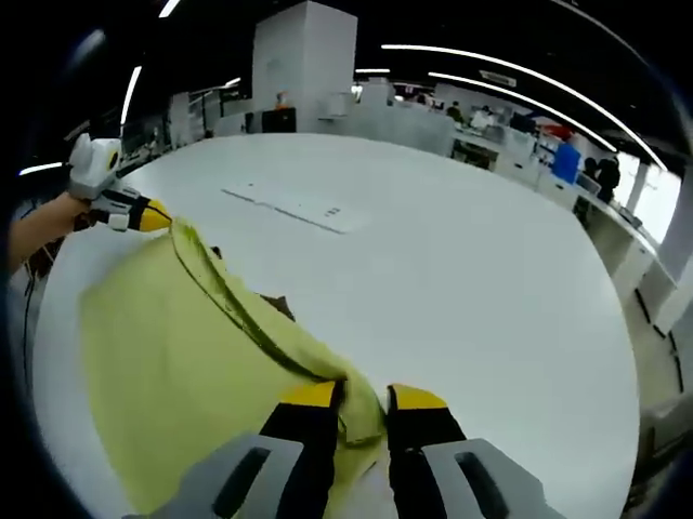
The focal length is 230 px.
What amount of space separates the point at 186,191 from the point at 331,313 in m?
0.469

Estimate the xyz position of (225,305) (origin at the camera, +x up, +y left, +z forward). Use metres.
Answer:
(-0.020, 0.099, 0.150)

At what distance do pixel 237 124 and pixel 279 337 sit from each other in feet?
5.544

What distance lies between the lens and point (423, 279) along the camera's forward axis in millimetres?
206

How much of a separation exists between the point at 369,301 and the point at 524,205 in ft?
1.549

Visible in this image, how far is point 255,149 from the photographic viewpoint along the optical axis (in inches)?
25.56

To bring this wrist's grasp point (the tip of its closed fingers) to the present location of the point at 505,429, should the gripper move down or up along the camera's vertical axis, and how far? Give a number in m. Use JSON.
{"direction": "down", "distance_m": 0.045}

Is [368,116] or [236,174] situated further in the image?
[368,116]

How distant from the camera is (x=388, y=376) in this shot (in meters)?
0.137

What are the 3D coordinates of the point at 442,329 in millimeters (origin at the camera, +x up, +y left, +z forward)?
(-39, -65, 166)

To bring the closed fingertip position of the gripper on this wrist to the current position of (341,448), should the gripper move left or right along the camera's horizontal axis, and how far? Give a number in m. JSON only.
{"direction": "left", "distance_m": 0.020}

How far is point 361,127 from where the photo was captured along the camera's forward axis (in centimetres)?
80.7

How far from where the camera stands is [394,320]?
0.559ft

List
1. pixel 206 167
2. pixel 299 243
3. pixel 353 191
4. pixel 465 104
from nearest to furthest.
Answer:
pixel 299 243
pixel 353 191
pixel 206 167
pixel 465 104

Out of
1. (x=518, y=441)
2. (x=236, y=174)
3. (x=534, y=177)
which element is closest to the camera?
(x=518, y=441)

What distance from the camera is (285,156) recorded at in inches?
21.31

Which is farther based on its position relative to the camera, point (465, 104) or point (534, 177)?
point (465, 104)

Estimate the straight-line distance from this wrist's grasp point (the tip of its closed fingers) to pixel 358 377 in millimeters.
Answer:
21

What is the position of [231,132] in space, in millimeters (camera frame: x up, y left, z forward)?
(1035, 897, 1193)

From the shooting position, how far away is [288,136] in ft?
2.749

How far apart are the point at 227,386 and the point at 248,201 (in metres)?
0.294

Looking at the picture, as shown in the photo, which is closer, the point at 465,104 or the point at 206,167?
the point at 206,167

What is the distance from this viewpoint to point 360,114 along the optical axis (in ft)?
2.583

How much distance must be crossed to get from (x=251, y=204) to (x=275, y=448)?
0.334 m

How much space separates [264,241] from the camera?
0.238 meters

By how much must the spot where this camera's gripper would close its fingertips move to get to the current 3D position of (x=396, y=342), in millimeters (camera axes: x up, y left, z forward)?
(10, -16, 29)

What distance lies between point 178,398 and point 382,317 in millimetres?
163
